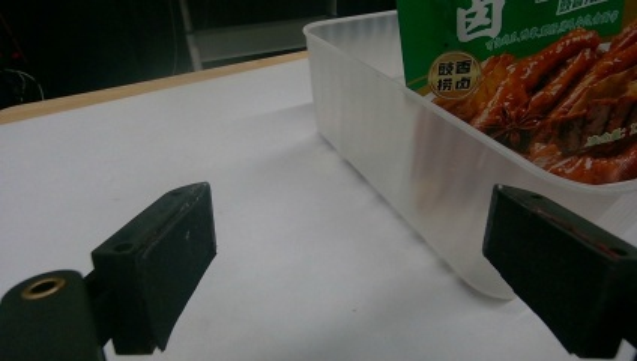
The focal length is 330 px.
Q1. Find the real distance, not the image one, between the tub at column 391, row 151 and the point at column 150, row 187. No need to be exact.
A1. 20 centimeters

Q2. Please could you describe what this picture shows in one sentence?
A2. Two gripper fingers are held open over a pale tabletop, next to a translucent plastic container holding a packet printed with Chinese characters and a picture of glossy, reddish-brown food.

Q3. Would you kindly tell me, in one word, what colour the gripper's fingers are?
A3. Black

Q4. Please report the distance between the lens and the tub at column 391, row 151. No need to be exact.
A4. 22 centimeters

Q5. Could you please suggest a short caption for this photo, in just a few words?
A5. Open gripper beside a food packet in a bin

